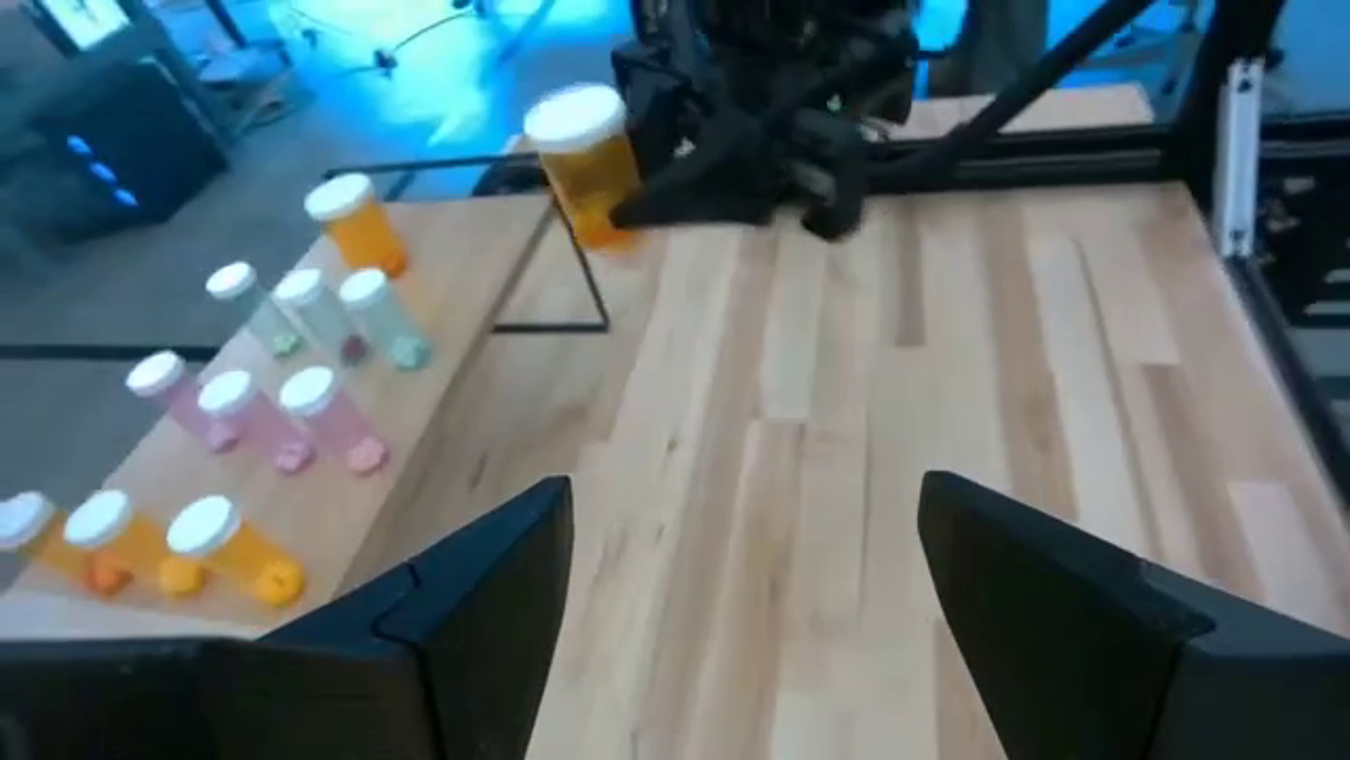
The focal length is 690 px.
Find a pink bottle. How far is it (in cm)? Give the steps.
Pixel: (233, 400)
Edges: (214, 379), (302, 467)
Apparent span = sqrt((302 - 214)^2 + (467 - 379)^2) = 124 px
Physical span ≈ 6.6 cm
Distance = focal length * physical span / apparent span = 690 * 6.6 / 124 = 36.7 cm
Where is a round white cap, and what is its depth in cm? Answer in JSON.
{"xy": [95, 524], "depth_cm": 29.7}
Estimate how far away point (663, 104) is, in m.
0.337
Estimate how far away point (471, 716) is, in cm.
6.9
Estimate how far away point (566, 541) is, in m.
0.100
